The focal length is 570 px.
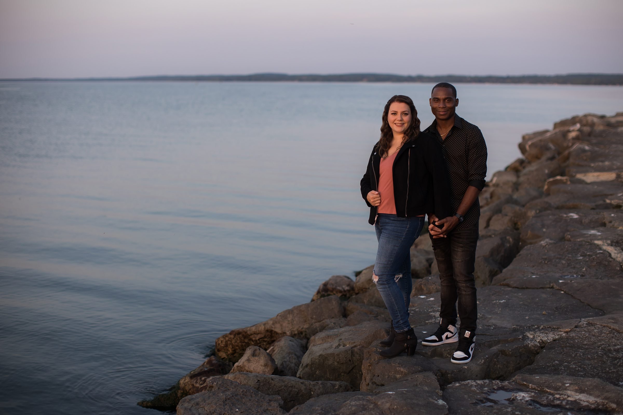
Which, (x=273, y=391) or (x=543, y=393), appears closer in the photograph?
(x=543, y=393)

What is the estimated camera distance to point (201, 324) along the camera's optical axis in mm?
7570

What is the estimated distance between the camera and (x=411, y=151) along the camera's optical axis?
3717 mm

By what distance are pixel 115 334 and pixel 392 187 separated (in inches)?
191

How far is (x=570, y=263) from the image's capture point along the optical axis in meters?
6.35

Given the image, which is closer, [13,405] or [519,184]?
[13,405]

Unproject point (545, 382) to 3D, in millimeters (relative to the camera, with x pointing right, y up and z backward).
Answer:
(1455, -1089, -3535)

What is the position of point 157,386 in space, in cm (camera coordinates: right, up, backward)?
(-160, -187, -593)

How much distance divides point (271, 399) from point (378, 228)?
4.55ft

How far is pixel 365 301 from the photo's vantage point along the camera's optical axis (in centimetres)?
705

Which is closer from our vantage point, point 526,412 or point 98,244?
point 526,412

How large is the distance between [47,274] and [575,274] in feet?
25.3

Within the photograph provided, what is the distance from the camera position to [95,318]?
24.9 feet

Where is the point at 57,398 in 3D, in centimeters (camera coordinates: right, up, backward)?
(-254, -192, -570)

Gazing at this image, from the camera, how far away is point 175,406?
17.7 ft

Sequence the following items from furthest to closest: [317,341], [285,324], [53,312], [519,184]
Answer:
1. [519,184]
2. [53,312]
3. [285,324]
4. [317,341]

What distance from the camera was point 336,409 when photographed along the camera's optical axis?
3.41m

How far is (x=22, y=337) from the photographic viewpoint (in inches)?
277

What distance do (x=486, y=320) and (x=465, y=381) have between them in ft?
4.00

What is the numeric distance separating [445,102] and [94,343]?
5253 millimetres

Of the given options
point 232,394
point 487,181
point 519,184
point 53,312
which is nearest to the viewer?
point 232,394

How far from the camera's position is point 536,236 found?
305 inches

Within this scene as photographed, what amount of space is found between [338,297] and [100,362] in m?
2.79
